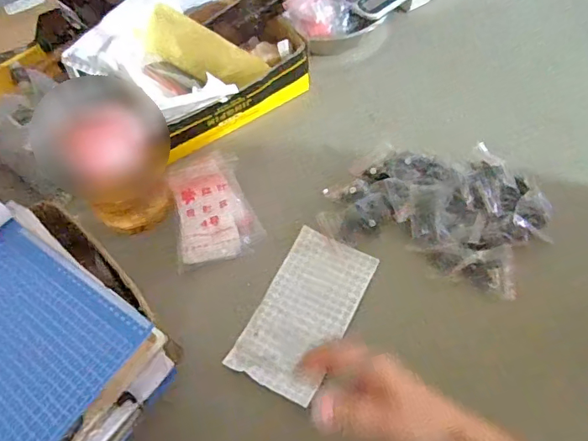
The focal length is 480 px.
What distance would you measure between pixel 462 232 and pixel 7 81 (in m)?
0.824

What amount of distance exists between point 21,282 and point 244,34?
647 mm

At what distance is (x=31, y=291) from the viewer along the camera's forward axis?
1.795 ft

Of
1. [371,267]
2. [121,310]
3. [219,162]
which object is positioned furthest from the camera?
[219,162]

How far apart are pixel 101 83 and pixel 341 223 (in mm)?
446

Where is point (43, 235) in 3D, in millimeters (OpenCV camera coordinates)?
(-313, 18, 595)

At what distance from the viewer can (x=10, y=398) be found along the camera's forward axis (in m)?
0.466

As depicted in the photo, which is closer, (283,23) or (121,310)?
(121,310)

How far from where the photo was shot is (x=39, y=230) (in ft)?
1.977

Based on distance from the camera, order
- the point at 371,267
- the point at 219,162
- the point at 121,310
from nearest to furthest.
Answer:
the point at 121,310
the point at 371,267
the point at 219,162

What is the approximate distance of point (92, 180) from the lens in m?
0.639

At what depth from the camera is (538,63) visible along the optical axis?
4.333ft

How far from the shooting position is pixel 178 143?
2.576ft

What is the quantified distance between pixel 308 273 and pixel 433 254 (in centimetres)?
18.4

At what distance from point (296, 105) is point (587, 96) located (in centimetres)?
94.1

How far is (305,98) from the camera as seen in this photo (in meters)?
0.902

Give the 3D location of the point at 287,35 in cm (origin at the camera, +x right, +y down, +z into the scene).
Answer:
(-1.2, -33.8, 86.0)

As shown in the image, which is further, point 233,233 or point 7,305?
point 233,233

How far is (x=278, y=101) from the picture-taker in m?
0.874

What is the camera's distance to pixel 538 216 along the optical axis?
27.30 inches

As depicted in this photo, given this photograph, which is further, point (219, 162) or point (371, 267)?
point (219, 162)

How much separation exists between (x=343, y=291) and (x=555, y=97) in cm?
106.6

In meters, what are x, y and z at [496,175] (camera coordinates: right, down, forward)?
(0.300, -0.069, 0.711)
